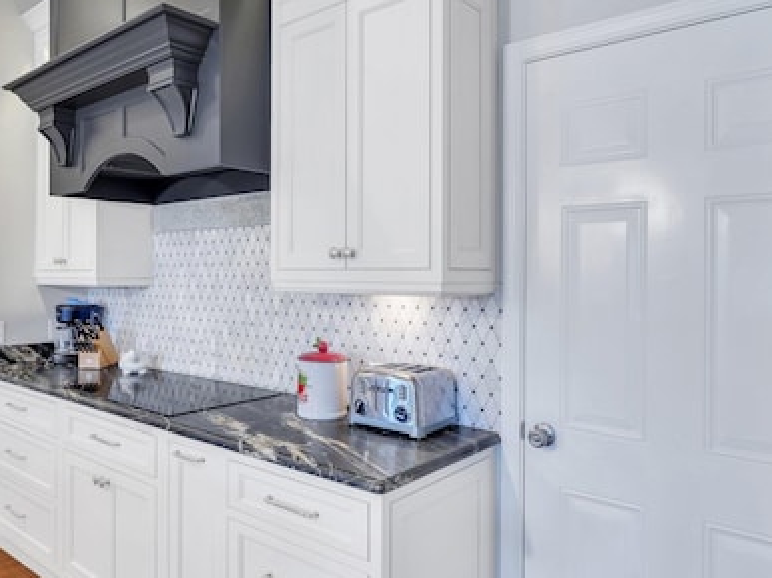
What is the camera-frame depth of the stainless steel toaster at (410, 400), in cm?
195.6
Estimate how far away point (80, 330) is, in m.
3.45
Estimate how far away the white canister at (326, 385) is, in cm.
214.6
